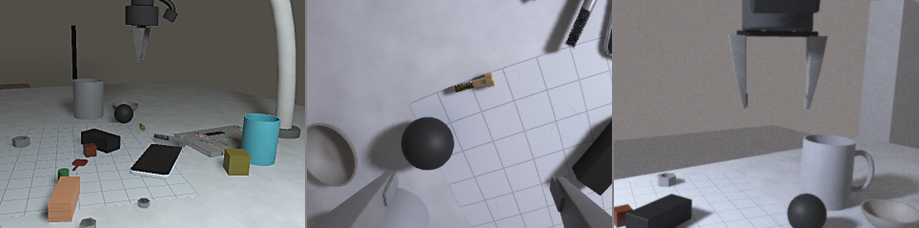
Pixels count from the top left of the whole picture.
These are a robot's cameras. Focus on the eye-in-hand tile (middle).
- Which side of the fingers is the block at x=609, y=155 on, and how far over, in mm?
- right 148 mm
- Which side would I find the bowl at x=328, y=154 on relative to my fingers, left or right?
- left
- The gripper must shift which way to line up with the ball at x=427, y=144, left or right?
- left
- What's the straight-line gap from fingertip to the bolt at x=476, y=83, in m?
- 0.174 m
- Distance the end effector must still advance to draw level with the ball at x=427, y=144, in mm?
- 134 mm
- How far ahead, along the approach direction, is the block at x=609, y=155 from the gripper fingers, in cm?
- 14.7 cm
